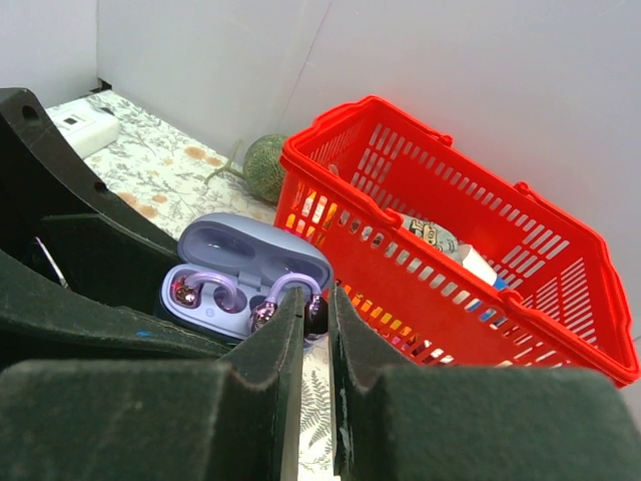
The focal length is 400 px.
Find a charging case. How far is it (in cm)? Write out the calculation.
Position in the image: (241, 248)
Edges: (225, 339), (268, 225)
Apparent size = sqrt((268 - 225)^2 + (339 - 225)^2) = 122 px
True size ≈ 4.5 cm
Distance from the camera = focal length * true size / apparent size = 400 * 4.5 / 122 = 14.8 cm
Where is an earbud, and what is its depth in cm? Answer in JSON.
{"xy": [316, 310], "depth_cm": 13.2}
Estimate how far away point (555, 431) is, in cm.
3.1
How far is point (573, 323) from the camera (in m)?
0.524
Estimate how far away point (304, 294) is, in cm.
14.4
